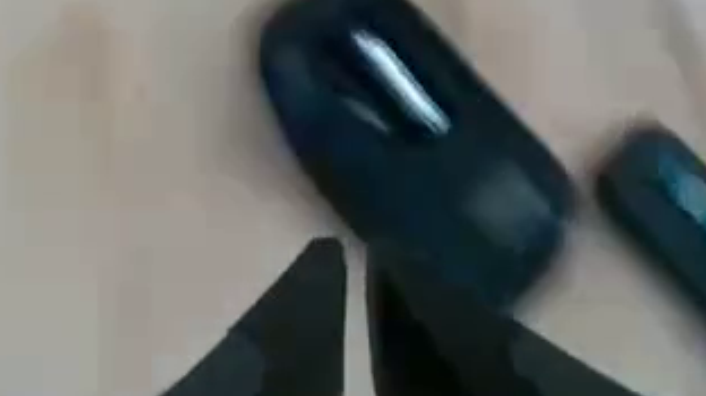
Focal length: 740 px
> Is it the case that the spot at pixel (668, 157) is closer to the camera than the pale shiny strip at (390, 82)? Answer yes or no.
no
> Give me the depth of the spot at pixel (55, 281). I need it in millimeters. Just the number.
183
> Camera-to-spot at pixel (256, 313) range? I need it in millimeters. Just the number.
78
> Depth of the spot at pixel (618, 7) from the viewer? I need it in millimeters. Just the number.
303
